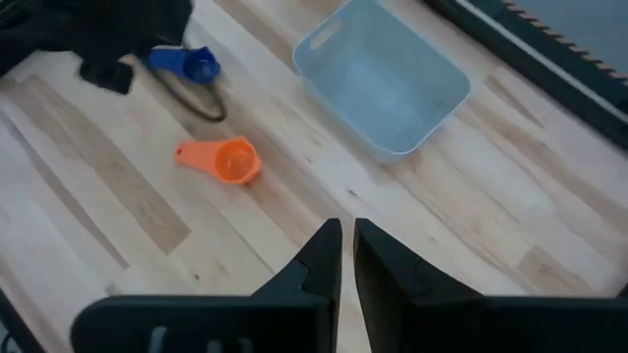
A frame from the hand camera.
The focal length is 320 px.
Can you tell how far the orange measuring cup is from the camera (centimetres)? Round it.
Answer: 44 cm
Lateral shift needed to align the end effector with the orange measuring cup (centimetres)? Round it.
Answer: left by 14 cm
